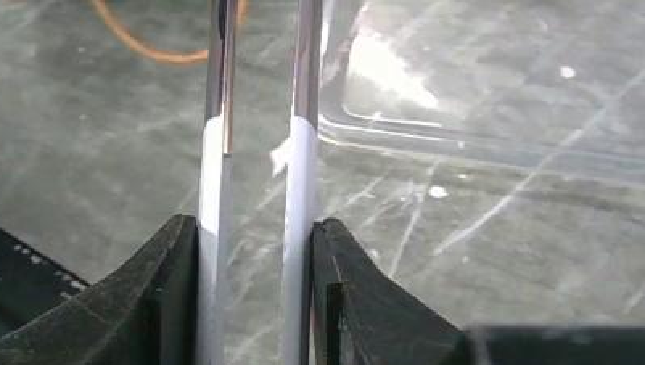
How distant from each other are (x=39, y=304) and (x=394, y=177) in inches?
8.39

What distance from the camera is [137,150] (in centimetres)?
40.6

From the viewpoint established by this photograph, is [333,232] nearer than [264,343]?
Yes

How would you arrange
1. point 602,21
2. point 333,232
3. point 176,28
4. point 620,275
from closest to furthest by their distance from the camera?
point 333,232, point 620,275, point 602,21, point 176,28

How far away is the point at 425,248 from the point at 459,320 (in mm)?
40

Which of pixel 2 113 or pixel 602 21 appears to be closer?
pixel 602 21

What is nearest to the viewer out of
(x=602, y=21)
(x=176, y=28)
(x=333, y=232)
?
(x=333, y=232)

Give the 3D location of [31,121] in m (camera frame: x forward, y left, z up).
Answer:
(0.421, 0.181, 0.038)

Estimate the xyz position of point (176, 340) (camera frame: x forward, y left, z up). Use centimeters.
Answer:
(11.1, 2.3, -2.5)

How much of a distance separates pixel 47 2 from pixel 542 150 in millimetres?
317

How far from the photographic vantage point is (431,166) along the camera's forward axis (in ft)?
1.243

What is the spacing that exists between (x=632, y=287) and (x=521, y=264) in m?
0.053

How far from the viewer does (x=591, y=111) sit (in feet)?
1.224

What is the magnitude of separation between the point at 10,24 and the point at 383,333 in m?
0.428

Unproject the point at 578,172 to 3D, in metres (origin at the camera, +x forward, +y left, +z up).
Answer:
(0.367, -0.131, 0.005)

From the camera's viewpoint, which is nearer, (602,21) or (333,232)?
(333,232)

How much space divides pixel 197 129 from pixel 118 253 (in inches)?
3.30

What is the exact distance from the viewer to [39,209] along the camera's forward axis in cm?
40.7

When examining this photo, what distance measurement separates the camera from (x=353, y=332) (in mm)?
86

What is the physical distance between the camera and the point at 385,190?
0.380 m

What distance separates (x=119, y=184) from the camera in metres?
0.403

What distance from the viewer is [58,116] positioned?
419 mm

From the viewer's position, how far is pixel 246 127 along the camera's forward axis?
1.308 ft
